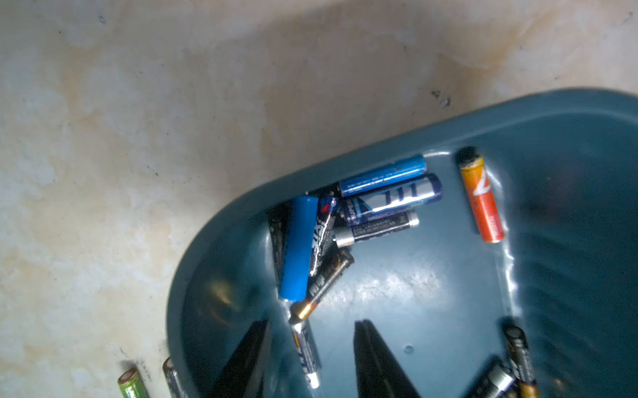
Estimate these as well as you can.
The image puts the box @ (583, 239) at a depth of 9.7 cm.
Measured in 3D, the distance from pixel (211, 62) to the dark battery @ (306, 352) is 15.7 cm.
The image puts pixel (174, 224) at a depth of 13.9 cm.
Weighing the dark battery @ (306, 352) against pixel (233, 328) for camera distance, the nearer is pixel (233, 328).
